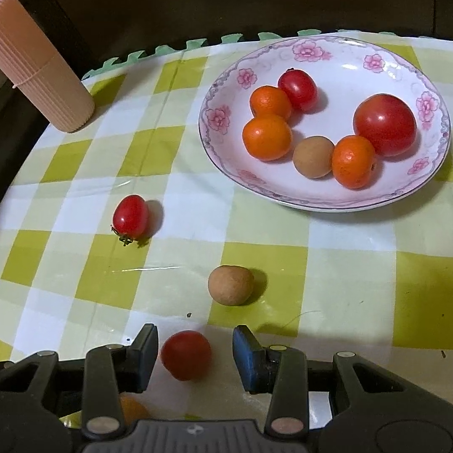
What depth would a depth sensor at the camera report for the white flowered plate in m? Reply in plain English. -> 0.212 m or so.
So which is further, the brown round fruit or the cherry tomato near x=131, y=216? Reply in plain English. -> Farther: the cherry tomato
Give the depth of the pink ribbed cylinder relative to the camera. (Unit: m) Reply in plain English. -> The camera is 0.239 m from the pink ribbed cylinder.
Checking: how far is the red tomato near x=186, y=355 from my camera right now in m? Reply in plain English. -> Around 0.157 m.
